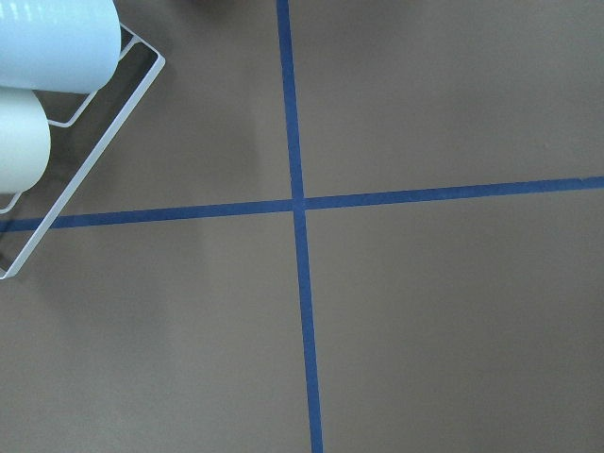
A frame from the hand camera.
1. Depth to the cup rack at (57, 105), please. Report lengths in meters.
0.348
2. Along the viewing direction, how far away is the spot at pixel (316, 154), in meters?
0.340
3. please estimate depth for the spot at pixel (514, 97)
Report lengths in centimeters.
33.4
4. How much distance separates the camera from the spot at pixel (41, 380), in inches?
14.4
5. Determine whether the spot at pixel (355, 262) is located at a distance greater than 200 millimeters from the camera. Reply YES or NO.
YES
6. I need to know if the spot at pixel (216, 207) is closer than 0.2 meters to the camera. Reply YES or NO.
NO
